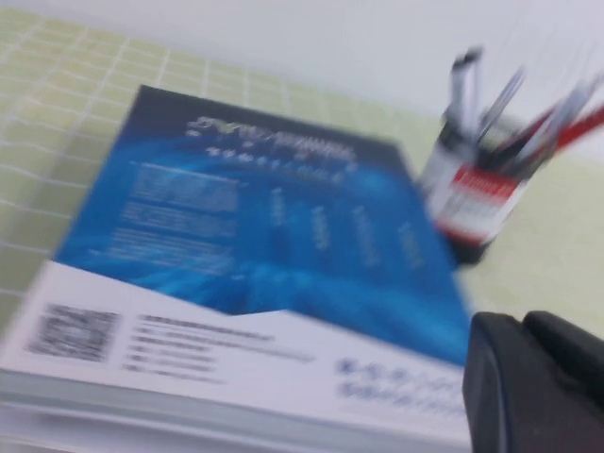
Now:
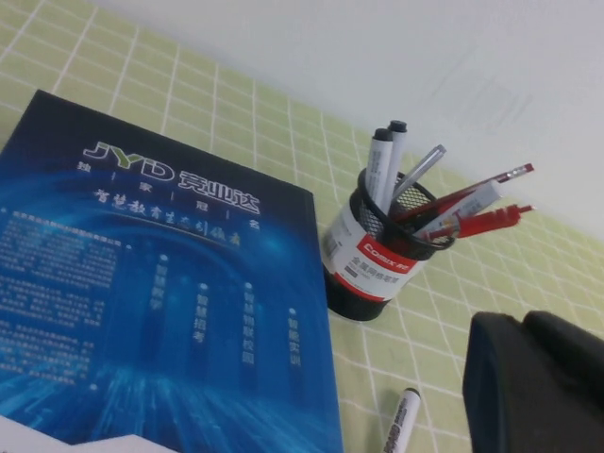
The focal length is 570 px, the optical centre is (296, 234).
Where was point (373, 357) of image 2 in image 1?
[490, 291]
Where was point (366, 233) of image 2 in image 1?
[461, 162]
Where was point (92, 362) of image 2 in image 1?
[233, 261]
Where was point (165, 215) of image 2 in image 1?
[270, 163]
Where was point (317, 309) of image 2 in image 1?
[427, 224]
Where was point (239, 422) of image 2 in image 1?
[376, 304]
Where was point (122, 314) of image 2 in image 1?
[250, 229]
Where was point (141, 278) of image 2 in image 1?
[260, 205]
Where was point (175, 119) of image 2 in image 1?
hidden
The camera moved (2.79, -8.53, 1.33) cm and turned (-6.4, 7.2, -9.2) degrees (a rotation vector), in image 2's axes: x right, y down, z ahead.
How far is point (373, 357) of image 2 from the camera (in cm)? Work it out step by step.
Match in image 1: (490, 291)
Lens distortion: small
Without the rotation = (490, 291) rotated by (6.4, -7.2, 9.2) degrees = (406, 250)
Parallax in y = 250 - 357 = -107 px
Pixels from centre = 250 - 234 = 16 px
Depth = (focal length × move down - pixels from centre × move ahead) / parallax = (570 × (-8.53) - 16 × 1.33) / (-107) = (-4862.1 - 21.28) / (-107) = -4883.38 / (-107) = 45.6 cm
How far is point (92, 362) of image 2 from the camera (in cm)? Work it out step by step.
Match in image 1: (233, 261)
Lens distortion: small
Without the rotation = (233, 261) rotated by (6.4, -7.2, 9.2) degrees = (161, 181)
Parallax in y = 181 - 362 = -181 px
Pixels from centre = 181 - 234 = -53 px
Depth = (focal length × move down - pixels from centre × move ahead) / parallax = (570 × (-8.53) - (-53) × 1.33) / (-181) = (-4862.1 - (-70.49)) / (-181) = -4791.61 / (-181) = 26.5 cm
